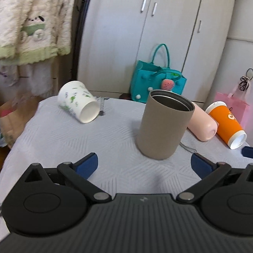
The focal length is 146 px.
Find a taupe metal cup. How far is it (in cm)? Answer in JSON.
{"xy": [163, 124], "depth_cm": 20.7}
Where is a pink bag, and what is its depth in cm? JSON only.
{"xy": [232, 105], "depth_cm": 85.6}
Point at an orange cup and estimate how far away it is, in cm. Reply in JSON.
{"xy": [226, 124], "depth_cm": 34.5}
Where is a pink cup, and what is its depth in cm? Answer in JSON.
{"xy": [202, 124], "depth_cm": 31.4}
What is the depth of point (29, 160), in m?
0.164
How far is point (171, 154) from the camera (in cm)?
25.2
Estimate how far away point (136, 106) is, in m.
0.409
